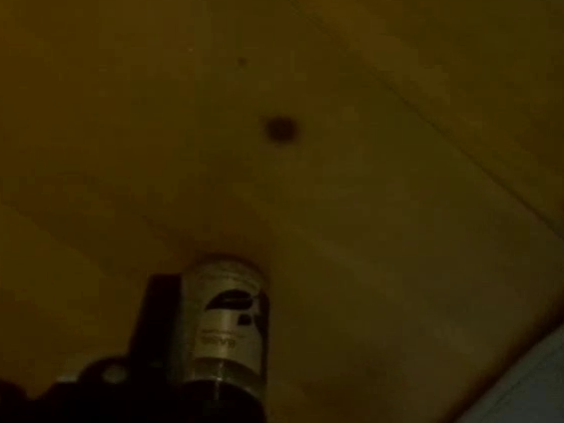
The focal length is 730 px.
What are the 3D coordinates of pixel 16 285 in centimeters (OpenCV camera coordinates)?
(-12.9, 3.6, 34.9)

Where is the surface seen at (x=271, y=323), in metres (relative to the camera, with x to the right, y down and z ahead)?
(-0.006, 0.055, 0.360)

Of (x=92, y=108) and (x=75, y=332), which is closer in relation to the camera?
(x=92, y=108)

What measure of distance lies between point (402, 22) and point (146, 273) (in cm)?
16.3

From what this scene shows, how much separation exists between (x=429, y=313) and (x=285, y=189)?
0.098m

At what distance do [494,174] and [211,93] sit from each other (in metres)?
0.122

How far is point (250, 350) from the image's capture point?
292mm

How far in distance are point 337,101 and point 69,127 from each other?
0.110m

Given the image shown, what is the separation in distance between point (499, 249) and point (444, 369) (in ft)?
0.257

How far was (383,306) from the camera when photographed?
35.2 cm

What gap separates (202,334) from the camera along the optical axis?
293 millimetres

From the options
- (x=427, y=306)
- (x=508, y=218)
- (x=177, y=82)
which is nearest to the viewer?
(x=177, y=82)

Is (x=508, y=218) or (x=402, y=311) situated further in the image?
(x=402, y=311)

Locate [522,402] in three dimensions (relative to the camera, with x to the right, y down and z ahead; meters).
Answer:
(0.120, 0.096, 0.373)

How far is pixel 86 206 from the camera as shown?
0.322 m

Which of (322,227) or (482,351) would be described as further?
(482,351)

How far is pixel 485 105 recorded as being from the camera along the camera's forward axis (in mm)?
290

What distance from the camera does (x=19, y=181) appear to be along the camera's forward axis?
31.5cm

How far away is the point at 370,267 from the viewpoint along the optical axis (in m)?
0.338

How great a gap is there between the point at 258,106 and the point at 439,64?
71mm

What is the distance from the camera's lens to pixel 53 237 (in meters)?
0.333

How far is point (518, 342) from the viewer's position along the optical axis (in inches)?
14.27

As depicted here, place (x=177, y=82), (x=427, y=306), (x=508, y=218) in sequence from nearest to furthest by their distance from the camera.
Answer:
(x=177, y=82), (x=508, y=218), (x=427, y=306)
